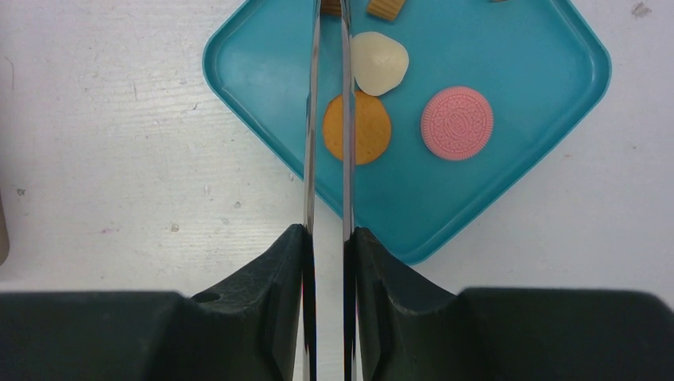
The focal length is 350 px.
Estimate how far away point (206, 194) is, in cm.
21.7
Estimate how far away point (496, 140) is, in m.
0.22
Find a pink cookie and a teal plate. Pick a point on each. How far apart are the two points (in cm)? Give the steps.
Pink cookie: pixel (457, 118), depth ≈ 20.9 cm
Teal plate: pixel (518, 49), depth ≈ 21.0 cm
Gap across the image ≈ 5.8 cm
Depth gap = 21.0 - 20.9 = 0.1 cm
Straight-line distance = √(gap across the image² + depth gap²) = √(5.8² + 0.1²) = 5.8 cm
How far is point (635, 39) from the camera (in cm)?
21.6
